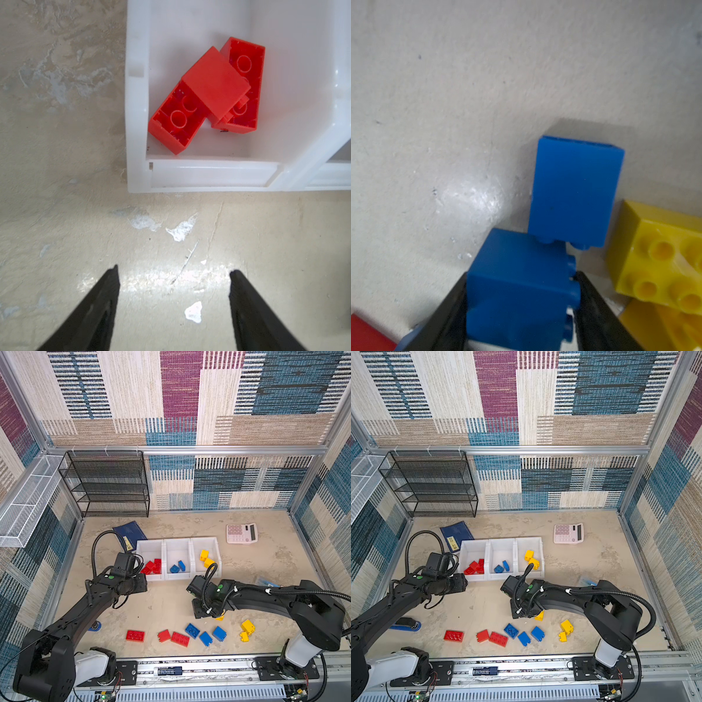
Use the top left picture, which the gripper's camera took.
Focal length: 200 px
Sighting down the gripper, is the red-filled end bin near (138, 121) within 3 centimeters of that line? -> No
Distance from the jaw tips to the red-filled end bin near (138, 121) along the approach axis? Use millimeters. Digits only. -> 31
